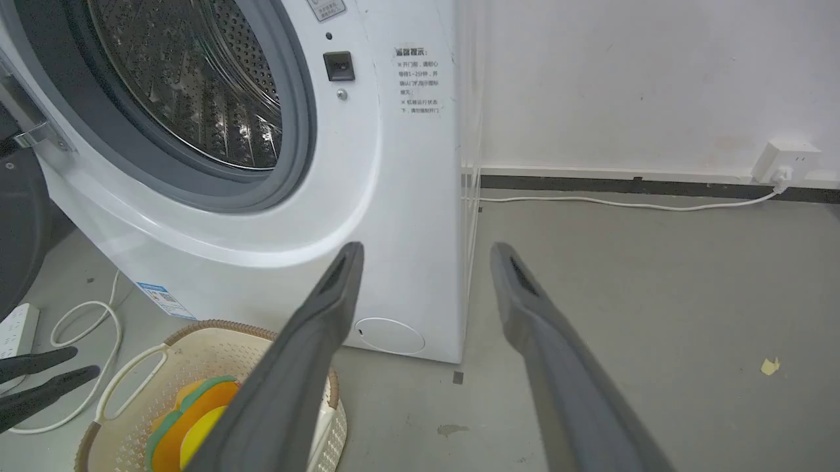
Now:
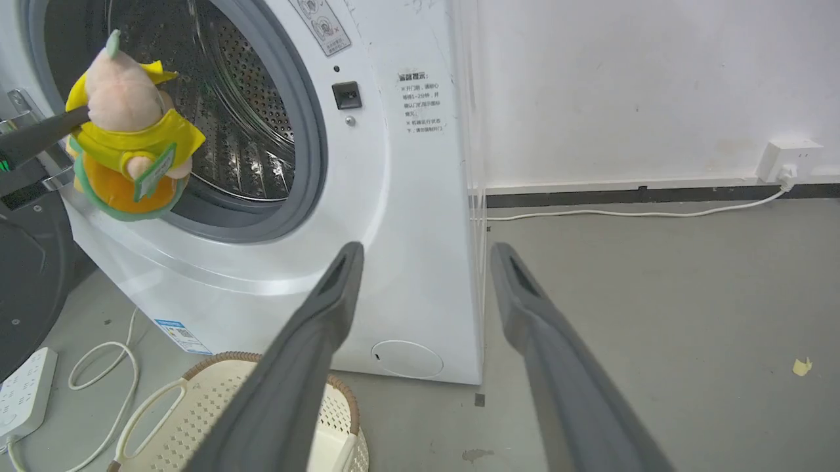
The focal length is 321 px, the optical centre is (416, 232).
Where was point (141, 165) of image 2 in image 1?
moved
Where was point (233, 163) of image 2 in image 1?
[221, 125]
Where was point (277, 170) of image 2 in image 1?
[266, 136]
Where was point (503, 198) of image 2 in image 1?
[498, 179]
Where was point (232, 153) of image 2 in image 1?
[220, 115]
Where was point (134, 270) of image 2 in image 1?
[114, 231]
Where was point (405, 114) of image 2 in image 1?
[401, 92]
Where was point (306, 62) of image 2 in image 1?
[295, 25]
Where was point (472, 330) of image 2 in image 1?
[455, 313]
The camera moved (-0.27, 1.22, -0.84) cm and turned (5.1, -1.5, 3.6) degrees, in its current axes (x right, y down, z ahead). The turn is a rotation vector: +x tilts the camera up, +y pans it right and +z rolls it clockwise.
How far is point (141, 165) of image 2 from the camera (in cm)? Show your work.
Match in image 1: it moved, so can't triangulate
Depth by eye ≈ 26.7 cm
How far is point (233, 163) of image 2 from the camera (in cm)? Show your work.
Match in image 1: (221, 125)
Lens distortion: small
Without the rotation = (221, 125) rotated by (-5.1, 1.5, -3.6) degrees = (231, 169)
Shift in y = 169 − 163 = 6 px, too small to triangulate
Depth by eye ≈ 48.6 cm
